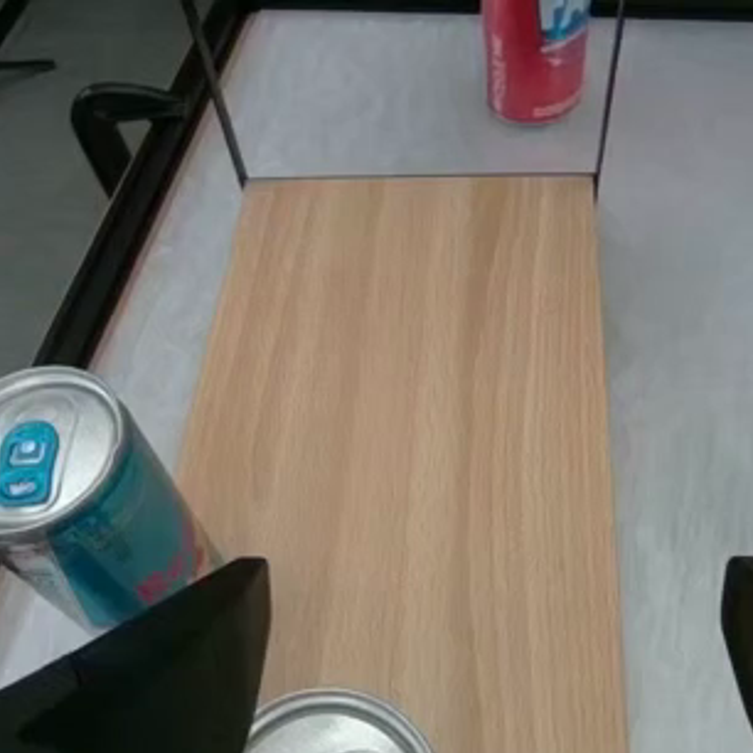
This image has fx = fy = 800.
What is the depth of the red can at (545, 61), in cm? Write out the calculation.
Physical size ≈ 5.9 cm
Edges: (488, 61), (584, 61)
Size in the image = 584 - 488 = 96 px
Distance = focal length · physical size / size in the image = 800 · 5.9 / 96 = 49.2 cm
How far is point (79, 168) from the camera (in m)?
1.736
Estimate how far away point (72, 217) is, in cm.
165.8
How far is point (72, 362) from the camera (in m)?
0.440
